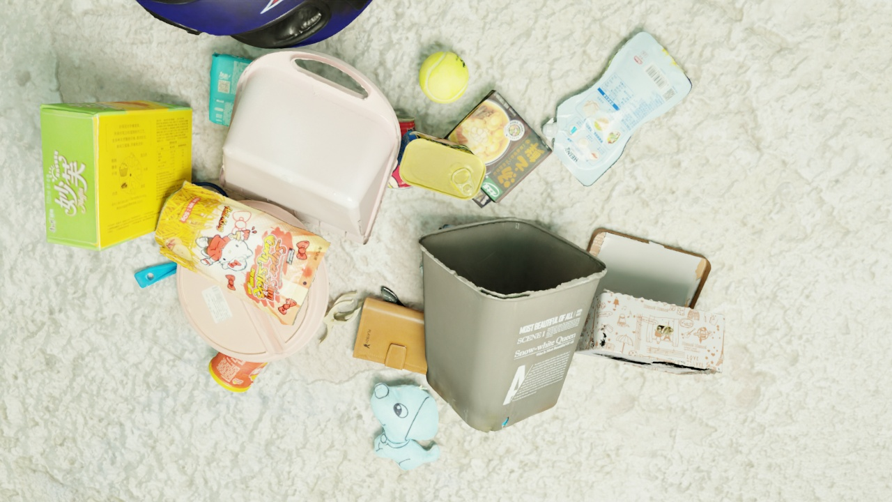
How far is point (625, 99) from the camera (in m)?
0.831
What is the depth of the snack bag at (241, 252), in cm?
83.5
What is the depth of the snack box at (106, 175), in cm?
79.0
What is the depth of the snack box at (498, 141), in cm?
86.8
